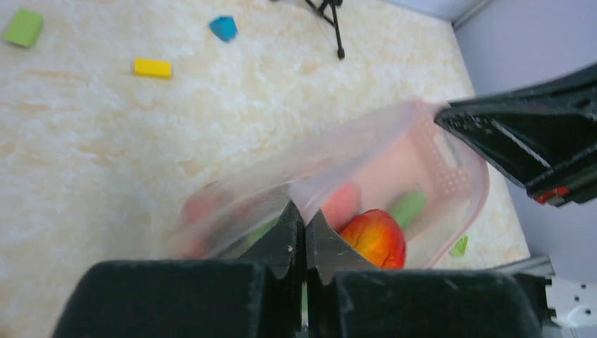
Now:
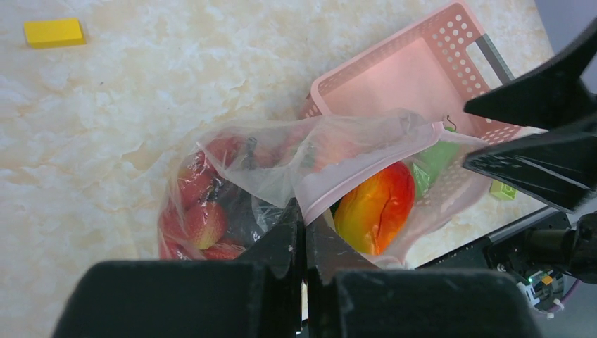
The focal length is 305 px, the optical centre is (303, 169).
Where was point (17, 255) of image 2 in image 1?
[85, 219]
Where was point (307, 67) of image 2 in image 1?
[319, 127]
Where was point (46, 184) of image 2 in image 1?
[118, 170]
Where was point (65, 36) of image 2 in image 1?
[159, 72]
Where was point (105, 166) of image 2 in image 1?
[164, 167]
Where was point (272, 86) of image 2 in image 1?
[293, 135]
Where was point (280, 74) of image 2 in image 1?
[300, 128]
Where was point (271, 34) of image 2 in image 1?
[297, 99]
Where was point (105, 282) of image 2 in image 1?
on the gripper
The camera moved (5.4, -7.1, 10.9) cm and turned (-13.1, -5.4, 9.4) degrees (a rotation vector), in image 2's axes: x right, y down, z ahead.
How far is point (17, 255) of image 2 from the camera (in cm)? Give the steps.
Same point in image 1: (85, 219)
Lens distortion: small
Corrected for the turn = (85, 219) rotated by (13.1, 5.4, -9.4) degrees = (134, 178)
Shift in x = 134 − 17 = 117 px
Pixels from centre = 134 − 303 = -169 px
Depth = (focal length × move right − pixels from centre × move ahead) / shift = (305 × 5.4 − (-169) × 10.9) / 117 = (1647 − (-1842.1)) / 117 = 3489.1 / 117 = 29.8 cm
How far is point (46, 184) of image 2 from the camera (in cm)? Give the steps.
Same point in image 1: (118, 170)
Lens distortion: small
Corrected for the turn = (118, 170) rotated by (13.1, 5.4, -9.4) degrees = (150, 128)
Shift in x = 150 − 46 = 104 px
Pixels from centre = 150 − 303 = -153 px
Depth = (focal length × move right − pixels from centre × move ahead) / shift = (305 × 5.4 − (-153) × 10.9) / 104 = (1647 − (-1667.7)) / 104 = 3314.7 / 104 = 31.9 cm
